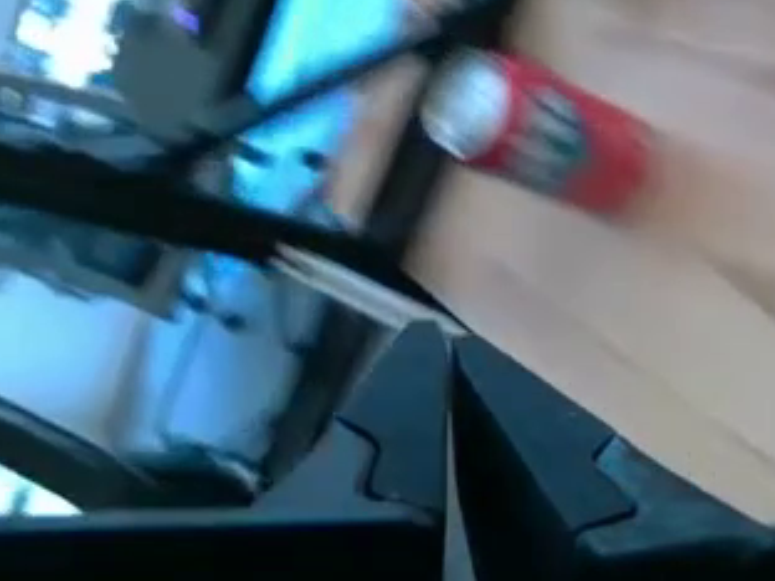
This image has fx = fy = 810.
width of the red Coca-Cola can at (512,120) in scene (inches)	2.4
the red Coca-Cola can at (512,120) estimated length (inches)	5.3
depth at the red Coca-Cola can at (512,120) (inches)	16.3
